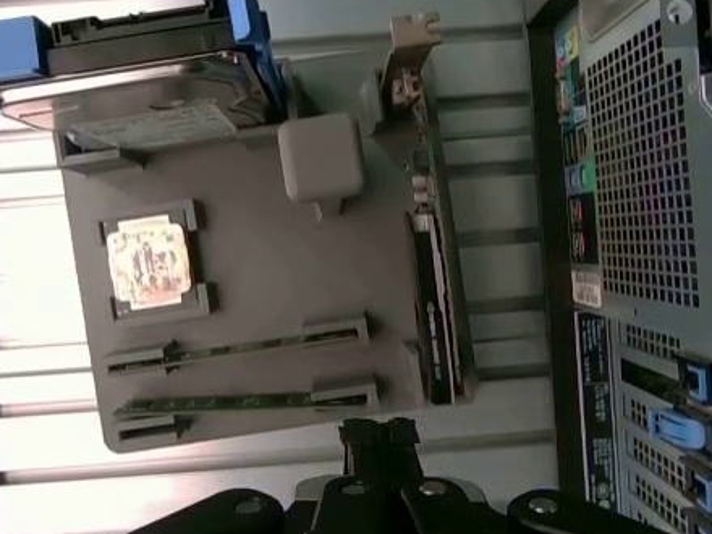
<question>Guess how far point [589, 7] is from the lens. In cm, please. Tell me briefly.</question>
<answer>The depth is 30.4 centimetres.</answer>
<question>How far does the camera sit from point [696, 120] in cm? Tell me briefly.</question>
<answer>I'd estimate 22.2 centimetres.</answer>
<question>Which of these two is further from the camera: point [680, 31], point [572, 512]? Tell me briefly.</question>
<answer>Point [680, 31] is the more distant one.</answer>
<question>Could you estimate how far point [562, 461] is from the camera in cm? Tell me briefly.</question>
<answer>That's 36.6 centimetres.</answer>
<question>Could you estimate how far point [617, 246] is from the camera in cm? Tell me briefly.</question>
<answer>Roughly 29.7 centimetres.</answer>
